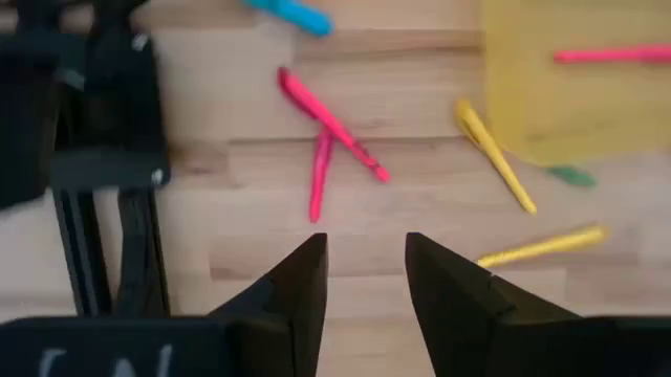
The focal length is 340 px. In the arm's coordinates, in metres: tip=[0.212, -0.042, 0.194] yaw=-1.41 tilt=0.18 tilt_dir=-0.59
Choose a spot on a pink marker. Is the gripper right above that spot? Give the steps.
Pink marker: pixel (291, 85)
Going straight down, the gripper lands at: (323, 163)
Gap right in the image ≈ -0.026 m
Gap up in the image ≈ 0.069 m
Image right, in the arm's axes = (cos(yaw), sin(yaw)) = (cos(-1.41), sin(-1.41)) = (0.160, -0.987)
Image up, in the arm's axes = (-sin(yaw), cos(yaw)) = (0.987, 0.160)
Move = gap right × image right + gap up × image up = -0.026 × (0.160, -0.987) + 0.069 × (0.987, 0.160) = (0.064, 0.037) m
New position = tip + move = (0.212, -0.042) + (0.064, 0.037) = (0.276, -0.005) m
Length of the move = √(0.064² + 0.037²) = 0.074 m
Lined up (within 0.02 m)? 0.074 ≥ 0.02, so no
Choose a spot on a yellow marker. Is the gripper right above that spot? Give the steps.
Yellow marker: pixel (472, 125)
Going straight down, the gripper lands at: (323, 163)
Gap right in the image ≈ 0.138 m
Gap up in the image ≈ 0.034 m
Image right, in the arm's axes = (cos(yaw), sin(yaw)) = (cos(-1.41), sin(-1.41)) = (0.160, -0.987)
Image up, in the arm's axes = (-sin(yaw), cos(yaw)) = (0.987, 0.160)
Move = gap right × image right + gap up × image up = 0.138 × (0.160, -0.987) + 0.034 × (0.987, 0.160) = (0.056, -0.131) m
New position = tip + move = (0.212, -0.042) + (0.056, -0.131) = (0.268, -0.173) m
Length of the move = √(0.056² + (-0.131)²) = 0.142 m
Lined up (within 0.02 m)? 0.142 ≥ 0.02, so no
